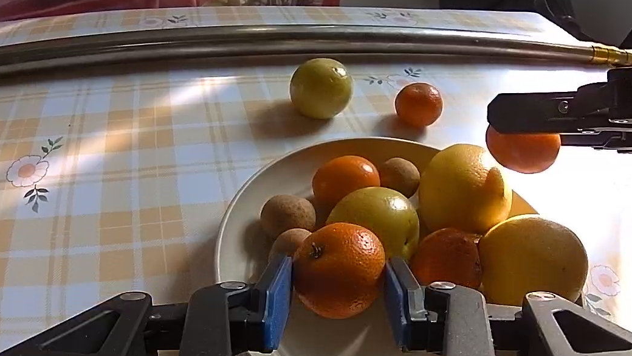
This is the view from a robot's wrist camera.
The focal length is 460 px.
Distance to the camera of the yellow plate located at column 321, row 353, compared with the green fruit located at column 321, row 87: closer.
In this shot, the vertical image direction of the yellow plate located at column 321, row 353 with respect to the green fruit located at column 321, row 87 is down.
